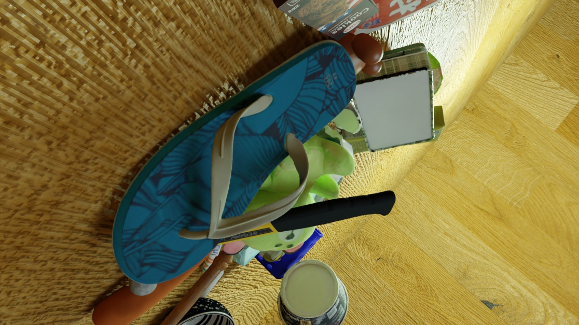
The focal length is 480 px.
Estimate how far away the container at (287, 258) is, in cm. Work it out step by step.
Opposite edges: (271, 274), (317, 228)
Real span ~ 12.6 cm
Span in the image = sqrt((317 - 271)**2 + (274 - 228)**2) = 65 px
Depth = focal length * real span / span in the image = 480 * 12.6 / 65 = 93.0 cm
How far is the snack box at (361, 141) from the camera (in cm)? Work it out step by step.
Opposite edges: (346, 141), (443, 114)
Real span ~ 18.4 cm
Span in the image = sqrt((443 - 346)**2 + (141 - 114)**2) = 101 px
Depth = focal length * real span / span in the image = 480 * 18.4 / 101 = 87.4 cm
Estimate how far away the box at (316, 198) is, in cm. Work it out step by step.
Opposite edges: (342, 176), (270, 261)
Real span ~ 19.8 cm
Span in the image = sqrt((342 - 270)**2 + (261 - 176)**2) = 111 px
Depth = focal length * real span / span in the image = 480 * 19.8 / 111 = 85.6 cm
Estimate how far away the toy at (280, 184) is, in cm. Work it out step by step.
Opposite edges: (334, 141), (256, 250)
Real span ~ 17.2 cm
Span in the image = sqrt((334 - 256)**2 + (250 - 141)**2) = 134 px
Depth = focal length * real span / span in the image = 480 * 17.2 / 134 = 61.6 cm
